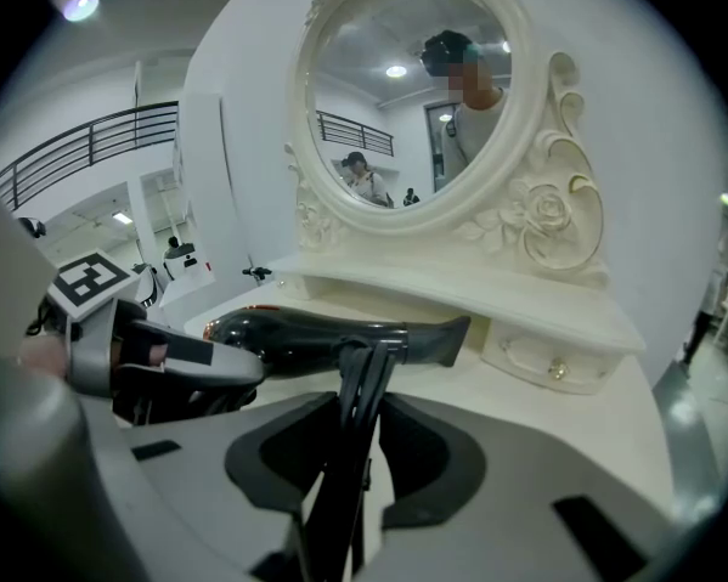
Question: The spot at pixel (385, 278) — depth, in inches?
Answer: Somewhere near 11 inches.

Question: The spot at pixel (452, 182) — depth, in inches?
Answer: Somewhere near 9 inches.

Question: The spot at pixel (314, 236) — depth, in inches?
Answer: Somewhere near 20 inches.

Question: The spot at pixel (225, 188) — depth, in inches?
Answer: Somewhere near 33 inches.

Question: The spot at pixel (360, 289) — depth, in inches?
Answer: Somewhere near 17 inches.

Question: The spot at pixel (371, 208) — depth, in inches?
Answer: Somewhere near 14 inches.

